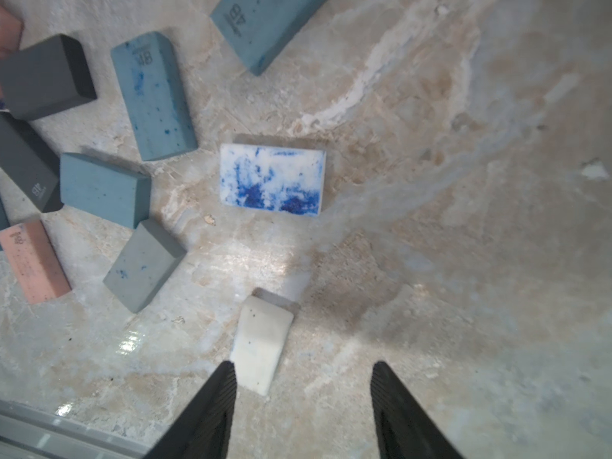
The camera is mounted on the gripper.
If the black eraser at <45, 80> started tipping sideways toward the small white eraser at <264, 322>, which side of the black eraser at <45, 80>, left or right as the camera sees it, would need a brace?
Right.

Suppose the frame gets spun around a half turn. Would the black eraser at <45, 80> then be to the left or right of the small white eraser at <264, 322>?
Right.

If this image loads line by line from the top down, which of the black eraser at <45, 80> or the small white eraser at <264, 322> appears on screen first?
The black eraser.

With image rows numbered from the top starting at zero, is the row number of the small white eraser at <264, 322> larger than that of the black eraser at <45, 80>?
Yes.

